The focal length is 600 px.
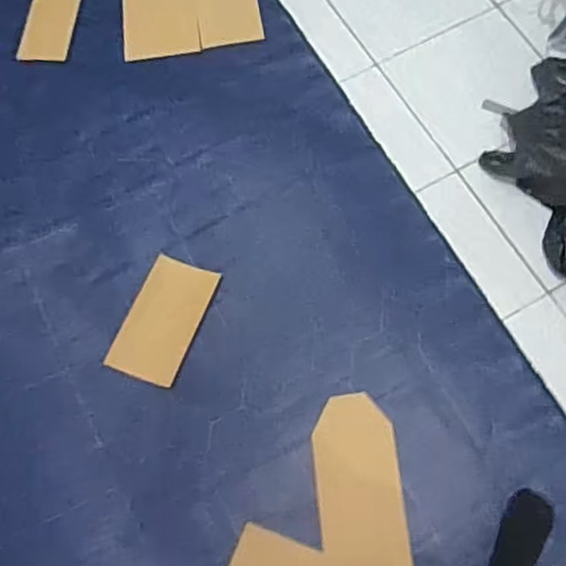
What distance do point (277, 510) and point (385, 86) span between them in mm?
1153

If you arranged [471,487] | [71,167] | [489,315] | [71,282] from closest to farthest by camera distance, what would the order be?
[471,487]
[489,315]
[71,282]
[71,167]

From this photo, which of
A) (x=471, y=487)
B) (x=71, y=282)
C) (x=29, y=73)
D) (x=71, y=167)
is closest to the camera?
(x=471, y=487)

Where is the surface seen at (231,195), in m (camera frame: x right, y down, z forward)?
(-0.125, -0.217, 1.621)

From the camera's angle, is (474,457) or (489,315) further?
(489,315)

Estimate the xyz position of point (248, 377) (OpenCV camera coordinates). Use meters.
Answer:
(-0.079, 0.228, 1.434)

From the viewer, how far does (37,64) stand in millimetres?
1913

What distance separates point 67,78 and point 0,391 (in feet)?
3.02

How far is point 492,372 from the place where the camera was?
1.33m

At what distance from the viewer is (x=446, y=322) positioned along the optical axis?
1.38m

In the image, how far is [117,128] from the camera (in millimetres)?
1767

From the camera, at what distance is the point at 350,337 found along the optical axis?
4.692 feet

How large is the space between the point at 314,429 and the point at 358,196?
1.984 feet

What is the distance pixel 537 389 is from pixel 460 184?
0.57 m

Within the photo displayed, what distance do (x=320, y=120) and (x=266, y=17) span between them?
392mm

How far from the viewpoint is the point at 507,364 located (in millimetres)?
1333

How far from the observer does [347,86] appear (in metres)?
1.72

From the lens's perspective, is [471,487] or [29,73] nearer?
[471,487]

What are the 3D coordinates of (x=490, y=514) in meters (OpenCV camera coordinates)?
(0.444, 0.497, 1.196)

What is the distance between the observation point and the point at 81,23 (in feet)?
6.36

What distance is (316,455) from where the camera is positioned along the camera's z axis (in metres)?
1.30

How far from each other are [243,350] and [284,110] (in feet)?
2.21
